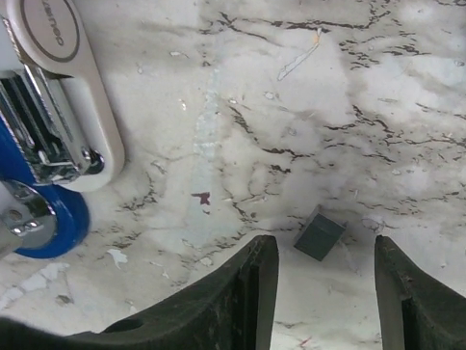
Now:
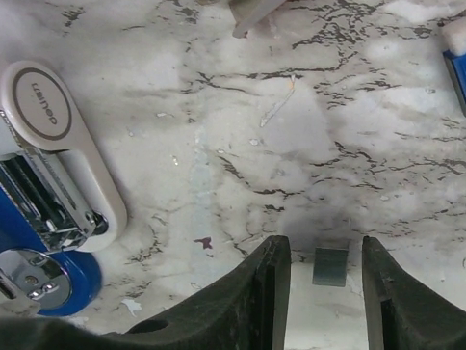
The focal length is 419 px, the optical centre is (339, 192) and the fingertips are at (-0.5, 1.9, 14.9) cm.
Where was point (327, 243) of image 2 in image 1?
[330, 212]
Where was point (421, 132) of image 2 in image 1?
[443, 106]
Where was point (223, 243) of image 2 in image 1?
[222, 200]
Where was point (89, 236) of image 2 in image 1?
[82, 174]
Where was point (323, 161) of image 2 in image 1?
[338, 125]
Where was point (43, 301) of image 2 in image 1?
[25, 239]
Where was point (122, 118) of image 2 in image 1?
[133, 52]
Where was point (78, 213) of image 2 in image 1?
[74, 146]
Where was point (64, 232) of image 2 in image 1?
[56, 166]
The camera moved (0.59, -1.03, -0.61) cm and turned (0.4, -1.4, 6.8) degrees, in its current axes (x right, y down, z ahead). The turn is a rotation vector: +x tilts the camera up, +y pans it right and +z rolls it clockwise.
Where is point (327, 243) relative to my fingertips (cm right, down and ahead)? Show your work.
Same point in image 1: (330, 212)
Lens distortion: small
Corrected for the turn = (330, 212) rotated by (-0.4, 1.4, -6.8) degrees = (343, 215)
Shift in y = 215 - 243 = -28 px
Pixels from centre = 215 - 192 = 23 px
Depth = (focal length * move down - pixels from centre * move ahead) / shift = (419 * (-1.03) - 23 * (-0.61)) / (-28) = (-431.57 - (-14.03)) / (-28) = -417.54 / (-28) = 14.9 cm
Right of the camera = (x - centre x) * depth / focal length = (327 - 339) * 14.9 / 419 = -0.4 cm
Down from the camera = (y - centre y) * depth / focal length = (243 - 192) * 14.9 / 419 = 1.8 cm
Offset = (right, down, depth) - fingertips = (-0.4, 1.8, 14.9) - (-0.5, 1.9, 14.9) = (0.1, -0.1, 0.0) cm
Between the fingers? yes
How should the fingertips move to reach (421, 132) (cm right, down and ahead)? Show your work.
Same point in image 1: (443, 106)
Lens distortion: small
Corrected for the turn = (443, 106) rotated by (-0.4, 1.4, -6.8) degrees = (443, 96)
Shift in y = 96 - 132 = -36 px
Pixels from centre = 96 - 192 = -96 px
Depth = (focal length * move down - pixels from centre * move ahead) / shift = (419 * (-1.03) - (-96) * (-0.61)) / (-36) = (-431.57 - 58.56) / (-36) = -490.13 / (-36) = 13.6 cm
Right of the camera = (x - centre x) * depth / focal length = (421 - 339) * 13.6 / 419 = 2.7 cm
Down from the camera = (y - centre y) * depth / focal length = (132 - 192) * 13.6 / 419 = -1.9 cm
Offset = (right, down, depth) - fingertips = (2.7, -1.9, 13.6) - (-0.5, 1.9, 14.9) = (3.2, -3.8, -1.3) cm
Between the fingers? no
